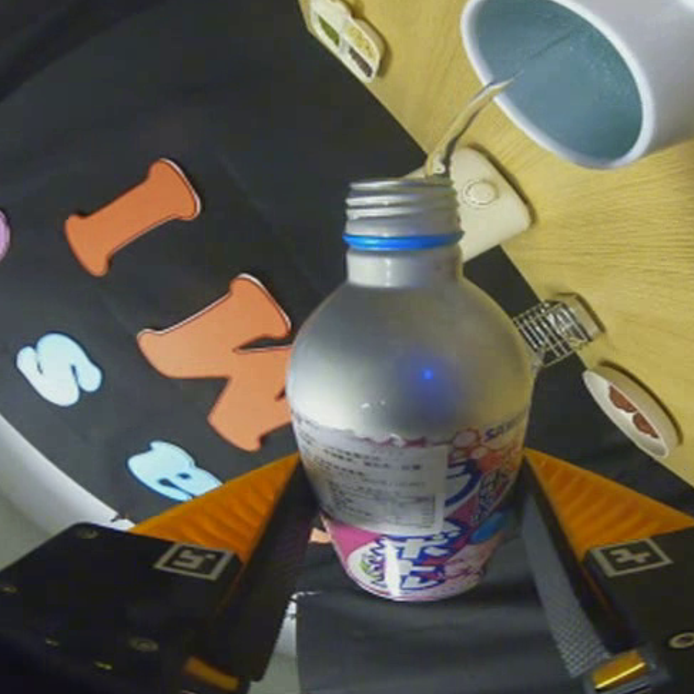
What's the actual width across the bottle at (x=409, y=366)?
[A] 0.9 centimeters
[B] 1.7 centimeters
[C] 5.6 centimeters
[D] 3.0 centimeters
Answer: [C]
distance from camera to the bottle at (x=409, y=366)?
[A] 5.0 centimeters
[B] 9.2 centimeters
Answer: [B]
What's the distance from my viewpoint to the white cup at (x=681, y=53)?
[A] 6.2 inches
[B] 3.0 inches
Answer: [B]
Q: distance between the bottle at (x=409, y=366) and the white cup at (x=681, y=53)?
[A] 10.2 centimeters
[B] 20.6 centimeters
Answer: [A]
